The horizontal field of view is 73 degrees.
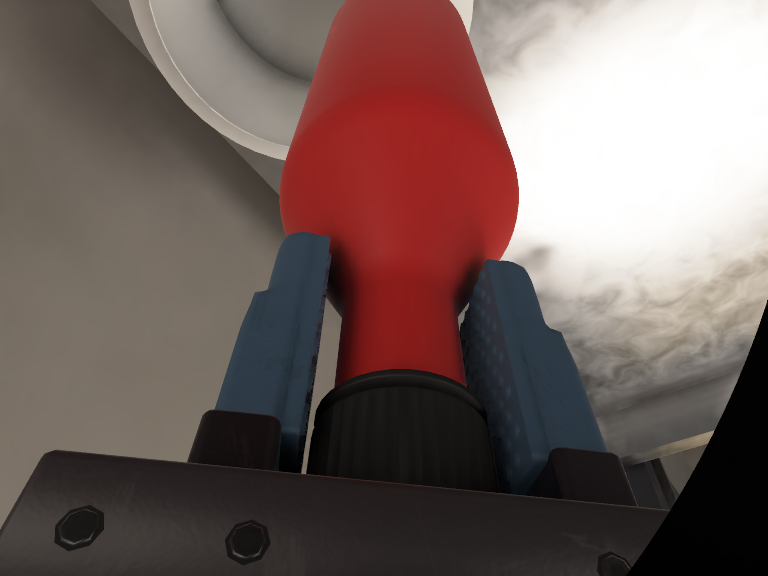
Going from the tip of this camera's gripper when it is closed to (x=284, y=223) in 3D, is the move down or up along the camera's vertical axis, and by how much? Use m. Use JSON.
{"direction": "up", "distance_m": 0.023}

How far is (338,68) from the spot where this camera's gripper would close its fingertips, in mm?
78

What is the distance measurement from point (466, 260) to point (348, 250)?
0.090ft

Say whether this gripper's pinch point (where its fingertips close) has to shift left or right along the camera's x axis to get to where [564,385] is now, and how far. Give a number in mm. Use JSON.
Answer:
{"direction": "right", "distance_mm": 29}

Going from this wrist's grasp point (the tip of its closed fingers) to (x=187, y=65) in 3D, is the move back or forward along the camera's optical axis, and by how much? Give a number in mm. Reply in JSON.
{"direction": "forward", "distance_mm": 368}

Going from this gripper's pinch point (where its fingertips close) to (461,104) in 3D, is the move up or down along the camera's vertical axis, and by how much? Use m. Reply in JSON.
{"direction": "up", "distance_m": 0.051}

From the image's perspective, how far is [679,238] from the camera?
2.599 feet

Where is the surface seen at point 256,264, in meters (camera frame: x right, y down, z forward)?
(-0.206, -0.038, 0.843)

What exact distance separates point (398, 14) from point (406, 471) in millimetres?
167

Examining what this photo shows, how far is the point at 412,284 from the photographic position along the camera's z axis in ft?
0.35

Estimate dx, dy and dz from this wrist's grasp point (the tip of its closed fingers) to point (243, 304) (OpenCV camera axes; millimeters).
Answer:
(-210, 20, 642)

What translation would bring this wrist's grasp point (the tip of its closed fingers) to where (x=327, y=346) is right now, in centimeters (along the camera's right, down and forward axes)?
(-10.1, 9.7, 78.2)

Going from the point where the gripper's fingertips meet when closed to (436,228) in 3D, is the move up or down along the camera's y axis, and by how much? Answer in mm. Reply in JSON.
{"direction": "up", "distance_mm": 18}

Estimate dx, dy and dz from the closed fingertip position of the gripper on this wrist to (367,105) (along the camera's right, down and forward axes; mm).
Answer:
(-7, -50, -2)

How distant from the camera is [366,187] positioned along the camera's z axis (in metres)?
0.12

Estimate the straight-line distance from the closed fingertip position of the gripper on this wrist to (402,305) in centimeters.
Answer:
2.8

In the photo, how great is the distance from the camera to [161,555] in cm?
5.5

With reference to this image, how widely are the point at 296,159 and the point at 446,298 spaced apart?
5.7 centimetres

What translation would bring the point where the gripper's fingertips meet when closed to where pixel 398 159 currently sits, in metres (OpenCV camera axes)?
(0.001, -0.035, -0.010)

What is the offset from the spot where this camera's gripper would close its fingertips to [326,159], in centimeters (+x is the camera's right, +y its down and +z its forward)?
(-1.7, -3.6, -0.3)
